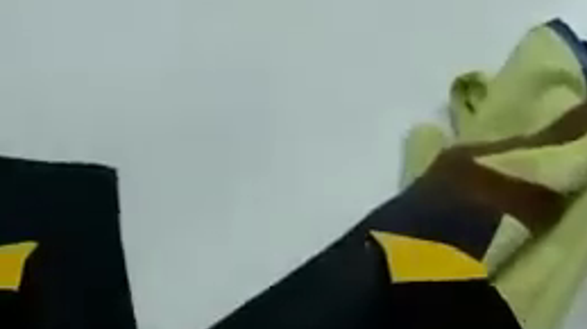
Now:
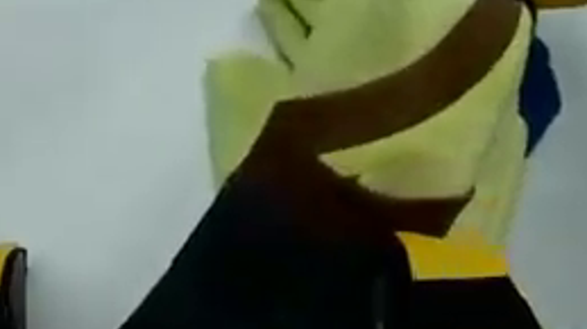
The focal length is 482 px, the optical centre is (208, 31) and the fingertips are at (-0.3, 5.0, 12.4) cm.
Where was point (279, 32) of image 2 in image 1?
[459, 122]
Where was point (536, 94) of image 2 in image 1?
out of view
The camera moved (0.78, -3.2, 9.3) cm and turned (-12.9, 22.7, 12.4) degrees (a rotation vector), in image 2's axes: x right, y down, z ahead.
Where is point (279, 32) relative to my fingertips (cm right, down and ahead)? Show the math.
In image 1: (459, 122)
Lens distortion: noticeable, but triangulation still works here
With the camera's turn undone = (459, 122) rotated by (12.9, -22.7, -12.4) degrees = (249, -22)
Parallax in y = -22 - 32 = -54 px
Pixels from centre = -22 - 31 = -53 px
Depth = (focal length * move down - pixels from centre * move ahead) / parallax = (482 * (-3.2) - (-53) * 9.3) / (-54) = (-1542.4 - (-492.9)) / (-54) = -1049.5 / (-54) = 19.4 cm
Right of the camera = (x - centre x) * depth / focal length = (279 - 208) * 19.4 / 482 = 2.9 cm
Down from the camera = (y - centre y) * depth / focal length = (32 - 31) * 19.4 / 482 = 0.0 cm
Offset = (right, down, depth) - fingertips = (2.9, 0.0, 19.4) - (-0.3, 5.0, 12.4) = (3.2, -5.0, 7.0) cm
Between the fingers? no
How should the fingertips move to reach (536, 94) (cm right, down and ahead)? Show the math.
In image 1: out of view, so can't triangulate
Depth ~ 21.1 cm
Right of the camera ~ 17.4 cm
Down from the camera ~ 3.3 cm
Offset = (right, down, depth) - fingertips = (17.4, 3.3, 21.1) - (-0.3, 5.0, 12.4) = (17.7, -1.7, 8.7) cm
Between the fingers? no
